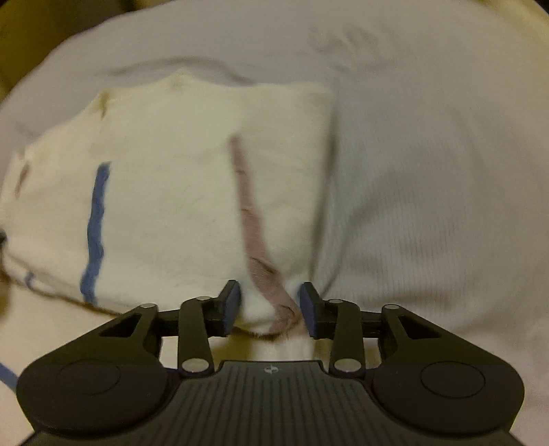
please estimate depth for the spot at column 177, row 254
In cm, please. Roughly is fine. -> approx. 16 centimeters
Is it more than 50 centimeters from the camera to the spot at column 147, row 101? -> no
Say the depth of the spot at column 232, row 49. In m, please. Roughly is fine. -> approx. 0.31 meters
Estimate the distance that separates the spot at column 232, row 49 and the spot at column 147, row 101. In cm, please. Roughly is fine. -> approx. 16 centimeters
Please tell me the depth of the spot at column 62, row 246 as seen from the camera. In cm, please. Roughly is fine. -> approx. 18 centimeters
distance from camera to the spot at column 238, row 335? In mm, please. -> approx. 151 millimeters
